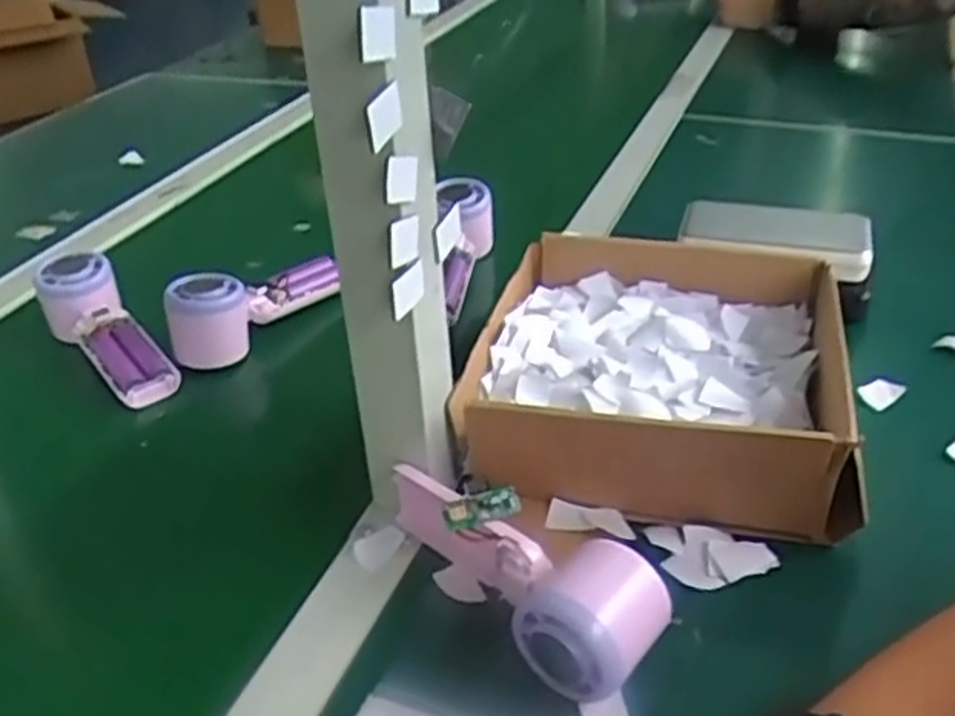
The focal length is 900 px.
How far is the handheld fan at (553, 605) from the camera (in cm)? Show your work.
Edge pixels: (394, 466), (647, 653)
True span ≈ 16.0 cm
Apparent span = √((647 - 394)² + (653 - 466)²) = 315 px
Distance = focal length · true span / apparent span = 900 · 16.0 / 315 = 45.7 cm
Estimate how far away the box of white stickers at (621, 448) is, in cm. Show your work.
Edge pixels: (450, 393), (861, 441)
True span ≈ 26.6 cm
Apparent span = √((861 - 450)² + (441 - 393)²) = 414 px
Distance = focal length · true span / apparent span = 900 · 26.6 / 414 = 57.8 cm
